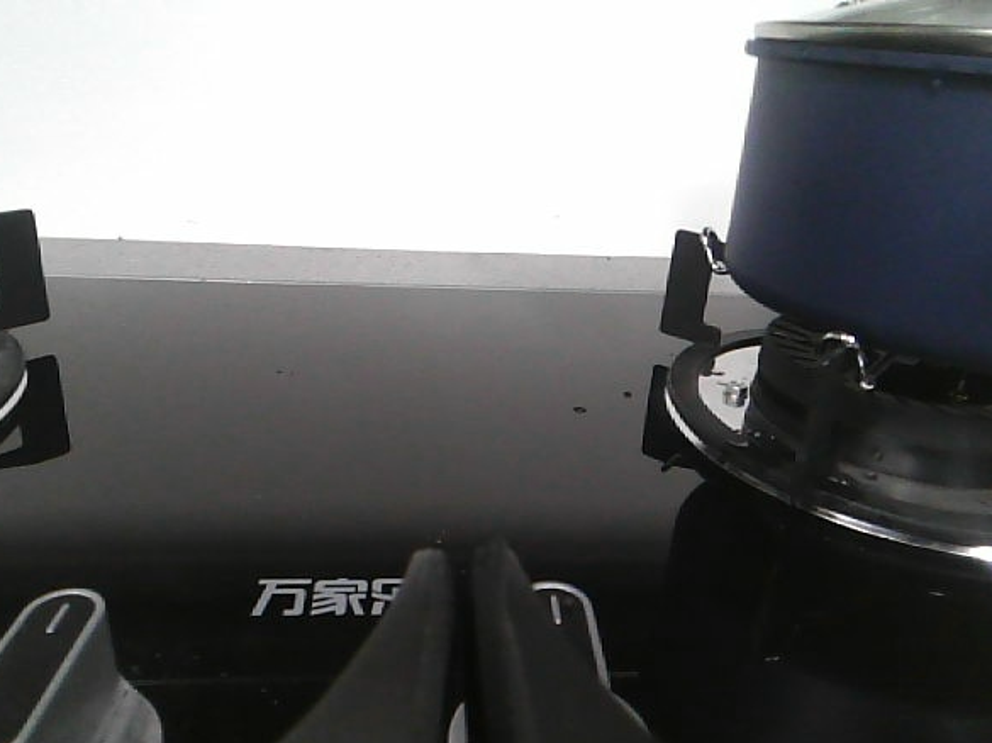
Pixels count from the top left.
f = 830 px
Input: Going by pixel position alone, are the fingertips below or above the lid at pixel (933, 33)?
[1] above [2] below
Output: [2]
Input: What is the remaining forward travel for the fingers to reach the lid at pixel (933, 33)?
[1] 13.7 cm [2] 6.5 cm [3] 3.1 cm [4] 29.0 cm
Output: [1]
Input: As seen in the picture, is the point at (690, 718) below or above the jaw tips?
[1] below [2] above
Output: [1]
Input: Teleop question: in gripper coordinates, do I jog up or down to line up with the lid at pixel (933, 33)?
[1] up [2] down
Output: [1]
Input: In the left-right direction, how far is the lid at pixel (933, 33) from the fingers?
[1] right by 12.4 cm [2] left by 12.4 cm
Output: [1]
